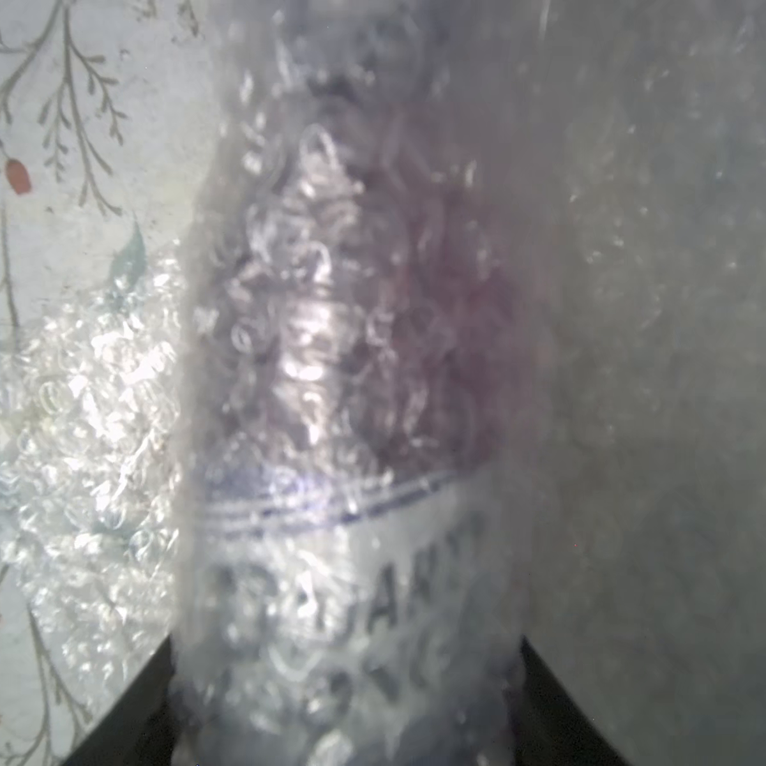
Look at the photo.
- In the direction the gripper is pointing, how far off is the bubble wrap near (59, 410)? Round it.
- About 3cm
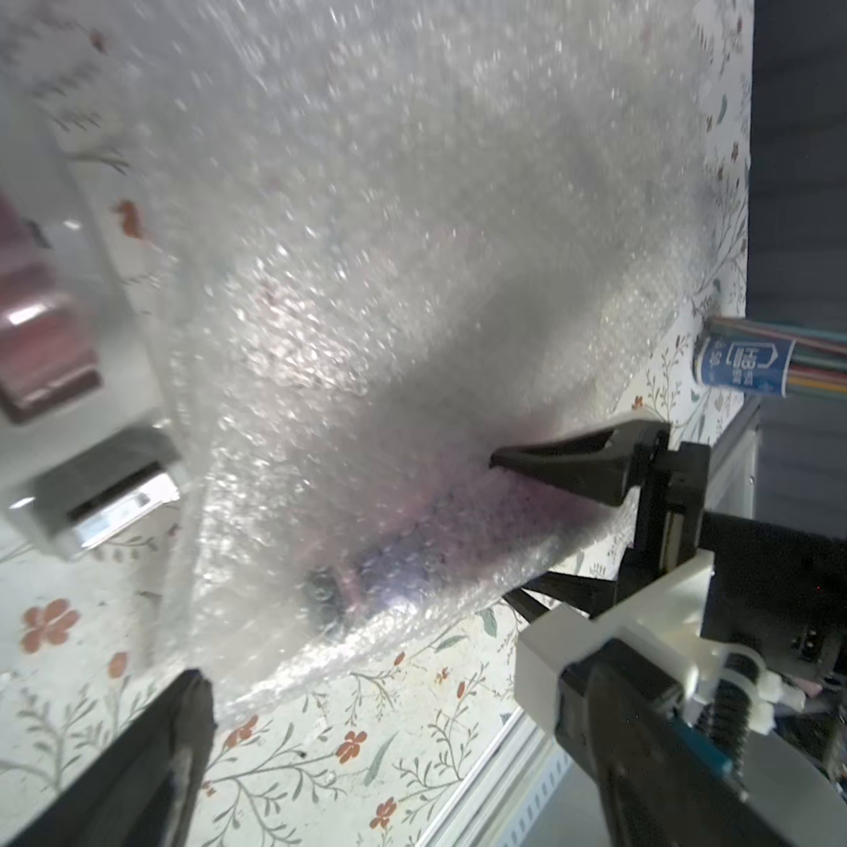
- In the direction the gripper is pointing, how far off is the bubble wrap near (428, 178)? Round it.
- About 19cm
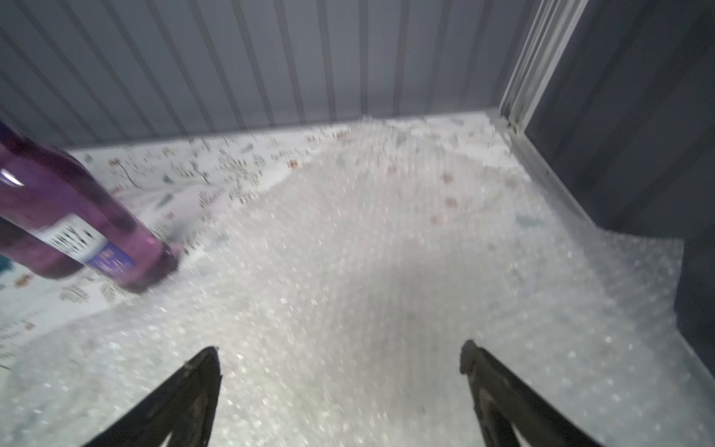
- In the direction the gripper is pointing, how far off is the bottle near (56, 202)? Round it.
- About 9cm
